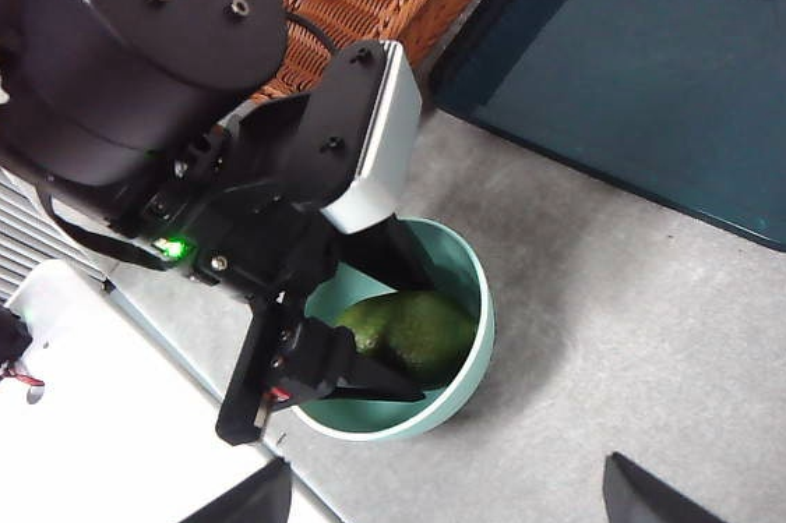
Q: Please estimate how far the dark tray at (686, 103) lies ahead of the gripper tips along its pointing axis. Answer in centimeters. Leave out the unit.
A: 26.6
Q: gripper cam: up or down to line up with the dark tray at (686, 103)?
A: up
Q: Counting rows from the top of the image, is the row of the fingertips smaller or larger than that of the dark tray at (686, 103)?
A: larger
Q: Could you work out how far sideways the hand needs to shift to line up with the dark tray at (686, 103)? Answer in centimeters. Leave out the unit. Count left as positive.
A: -13.3
